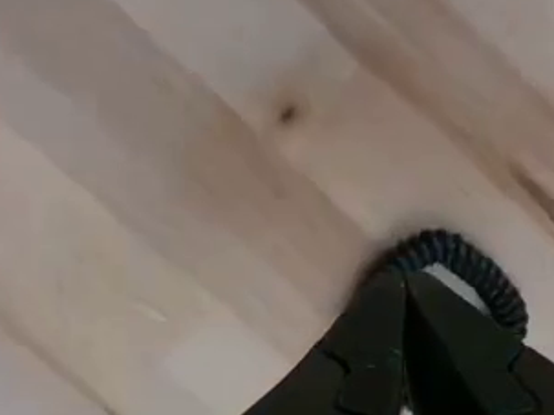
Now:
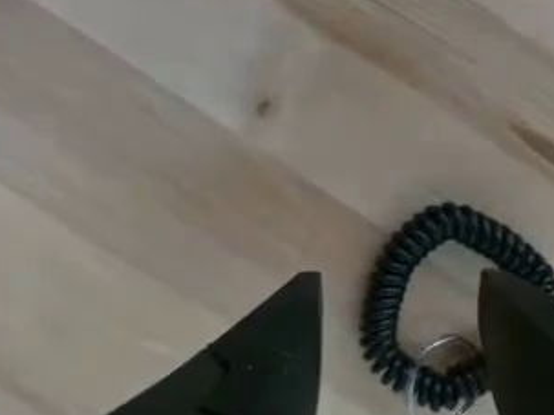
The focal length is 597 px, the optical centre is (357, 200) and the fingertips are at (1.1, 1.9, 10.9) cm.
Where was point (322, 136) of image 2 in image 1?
[338, 151]
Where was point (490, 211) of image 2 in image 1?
[478, 243]
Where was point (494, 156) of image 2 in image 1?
[491, 193]
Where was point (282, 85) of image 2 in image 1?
[309, 99]
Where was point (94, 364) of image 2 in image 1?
[97, 324]
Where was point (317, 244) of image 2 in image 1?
[317, 247]
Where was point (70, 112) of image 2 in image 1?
[102, 88]
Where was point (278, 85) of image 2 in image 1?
[306, 98]
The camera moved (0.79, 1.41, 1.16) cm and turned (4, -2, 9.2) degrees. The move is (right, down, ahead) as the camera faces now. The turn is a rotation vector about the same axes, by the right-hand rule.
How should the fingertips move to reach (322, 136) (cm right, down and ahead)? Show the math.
Match in image 1: (338, 151)
Lens distortion: small
With the camera's turn undone = (338, 151) rotated by (-4, 2, -9.2) degrees = (355, 195)
Parallax in y = 195 − 136 = 59 px
Pixels from centre = 195 − 200 = -5 px
Depth = (focal length × move down − pixels from centre × move ahead) / parallax = (597 × 1.41 − (-5) × 1.16) / 59 = (841.77 − (-5.8)) / 59 = 847.57 / 59 = 14.4 cm
Right of the camera = (x − centre x) × depth / focal length = (322 − 357) × 14.4 / 597 = -0.8 cm
Down from the camera = (y − centre y) × depth / focal length = (136 − 200) × 14.4 / 597 = -1.5 cm
Offset = (right, down, depth) − fingertips = (-0.8, -1.5, 14.4) − (1.1, 1.9, 10.9) = (-1.9, -3.4, 3.5) cm
Between the fingers? no
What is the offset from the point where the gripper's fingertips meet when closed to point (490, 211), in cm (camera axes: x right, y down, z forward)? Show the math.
Match in image 1: (478, 243)
Lens distortion: small
With the camera's turn undone = (478, 243) rotated by (-4, 2, -9.2) degrees = (509, 264)
Parallax in y = 264 − 211 = 53 px
Pixels from centre = 264 − 200 = 64 px
Depth = (focal length × move down − pixels from centre × move ahead) / parallax = (597 × 1.41 − 64 × 1.16) / 53 = (841.77 − 74.24) / 53 = 767.53 / 53 = 14.5 cm
Right of the camera = (x − centre x) × depth / focal length = (490 − 357) × 14.5 / 597 = 3.2 cm
Down from the camera = (y − centre y) × depth / focal length = (211 − 200) × 14.5 / 597 = 0.3 cm
Offset = (right, down, depth) − fingertips = (3.2, 0.3, 14.5) − (1.1, 1.9, 10.9) = (2.1, -1.6, 3.6) cm
Between the fingers? no
